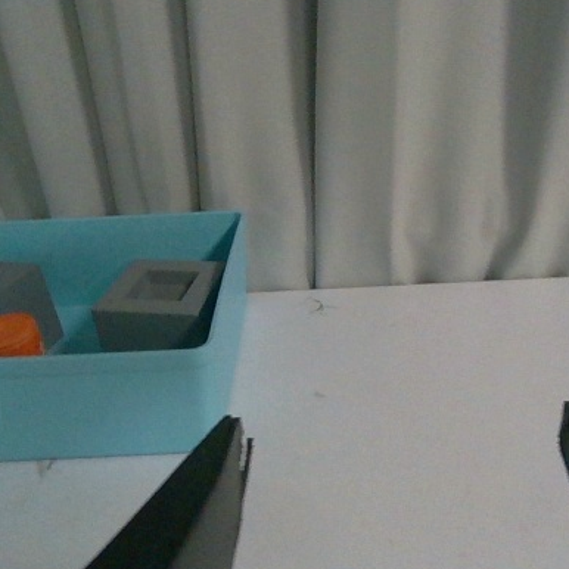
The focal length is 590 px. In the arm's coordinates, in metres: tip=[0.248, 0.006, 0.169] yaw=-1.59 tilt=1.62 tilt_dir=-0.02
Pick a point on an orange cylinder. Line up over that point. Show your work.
Orange cylinder: pixel (9, 335)
Where the gripper would land: below the picture
Gap right in the picture ≈ -0.262 m
Gap up in the picture ≈ 0.304 m
Picture right, in the arm's axes = (cos(yaw), sin(yaw)) = (cos(-1.59), sin(-1.59)) = (-0.019, -1.000)
Picture up, in the arm's axes = (-sin(yaw), cos(yaw)) = (1.000, -0.019)
Move = gap right * picture right + gap up * picture up = -0.262 * (-0.019, -1.000) + 0.304 * (1.000, -0.019) = (0.309, 0.256) m
Goal = tip + move = (0.248, 0.006) + (0.309, 0.256) = (0.557, 0.262) m
Length of the move = sqrt(0.309^2 + 0.256^2) = 0.401 m
Lined up already (within 0.02 m)? 0.401 >= 0.02, so no
